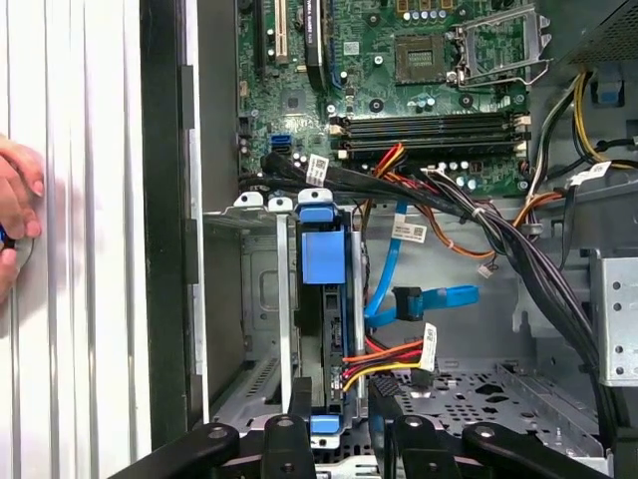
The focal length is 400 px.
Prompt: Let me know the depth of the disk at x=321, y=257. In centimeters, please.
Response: approx. 19.9 cm

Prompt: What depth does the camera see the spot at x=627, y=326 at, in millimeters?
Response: approx. 183 mm

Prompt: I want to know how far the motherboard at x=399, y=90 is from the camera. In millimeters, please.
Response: approx. 336 mm

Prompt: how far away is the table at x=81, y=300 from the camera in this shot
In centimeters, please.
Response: approx. 37.8 cm

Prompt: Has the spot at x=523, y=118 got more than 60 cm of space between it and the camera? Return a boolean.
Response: false

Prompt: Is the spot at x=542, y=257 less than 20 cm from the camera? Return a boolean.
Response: false

